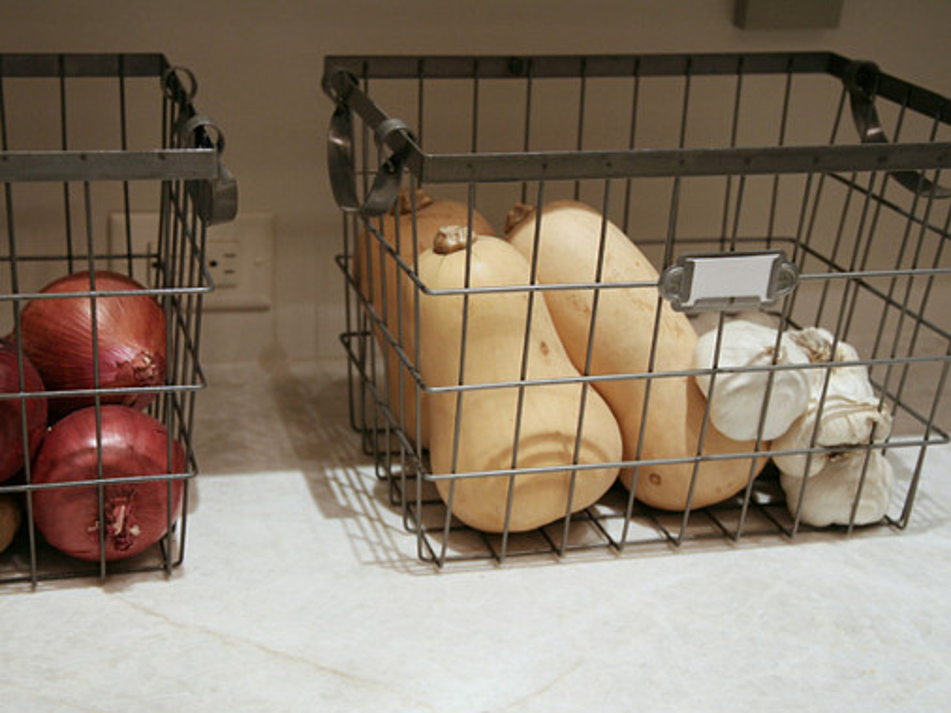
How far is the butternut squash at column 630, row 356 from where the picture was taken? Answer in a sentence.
The butternut squash at column 630, row 356 lies at roughly 106.7 cm from the camera.
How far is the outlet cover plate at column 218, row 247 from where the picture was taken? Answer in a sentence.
The outlet cover plate at column 218, row 247 lies at roughly 128.8 cm from the camera.
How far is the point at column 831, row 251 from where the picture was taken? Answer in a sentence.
The point at column 831, row 251 lies at roughly 138.0 cm from the camera.
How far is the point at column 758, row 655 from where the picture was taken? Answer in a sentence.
The point at column 758, row 655 lies at roughly 96.9 cm from the camera.
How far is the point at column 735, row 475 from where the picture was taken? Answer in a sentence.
The point at column 735, row 475 lies at roughly 107.1 cm from the camera.
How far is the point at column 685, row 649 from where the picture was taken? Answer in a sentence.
The point at column 685, row 649 lies at roughly 97.2 cm from the camera.
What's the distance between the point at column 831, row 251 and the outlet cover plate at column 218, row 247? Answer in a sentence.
From the point at column 831, row 251 to the outlet cover plate at column 218, row 247 it is 45.6 cm.
